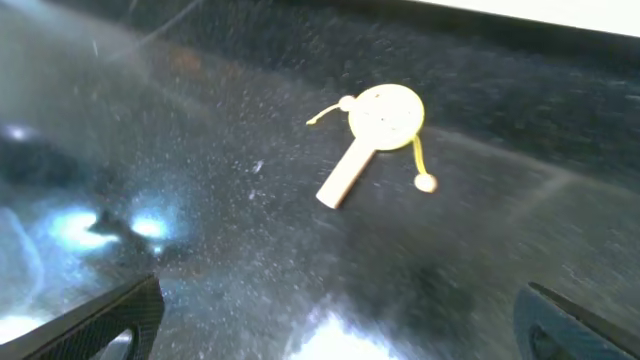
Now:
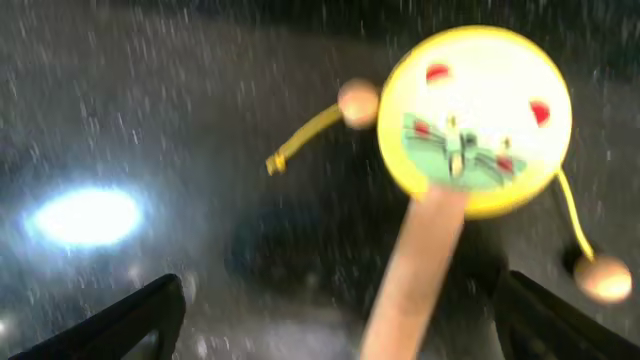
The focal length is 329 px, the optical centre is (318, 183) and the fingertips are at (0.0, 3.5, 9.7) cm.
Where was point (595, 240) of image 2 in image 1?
[430, 172]
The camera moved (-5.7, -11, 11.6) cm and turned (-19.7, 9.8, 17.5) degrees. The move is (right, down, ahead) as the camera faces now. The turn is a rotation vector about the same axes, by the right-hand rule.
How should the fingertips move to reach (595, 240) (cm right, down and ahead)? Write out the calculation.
Match in image 1: (430, 172)
Lens distortion: small
Corrected for the turn = (430, 172) rotated by (19.7, -9.8, -17.5) degrees = (351, 30)
Parallax in x = 351 - 595 = -244 px
Pixels from centre = 351 - 318 = 33 px
Depth = (focal length × move right - pixels from centre × move ahead) / parallax = (329 × (-5.7) - 33 × 11.6) / (-244) = (-1875.3 - 382.8) / (-244) = -2258.1 / (-244) = 9.3 cm
Right of the camera = (x - centre x) × depth / focal length = (595 - 318) × 9.3 / 329 = 7.8 cm
Down from the camera = (y - centre y) × depth / focal length = (240 - 183) × 9.3 / 329 = 1.6 cm
From the fingertips = (right, down, depth) - fingertips = (7.8, 1.6, 9.3) - (0.0, 3.5, 9.7) = (7.8, -1.9, -0.4) cm
Between the fingers? no
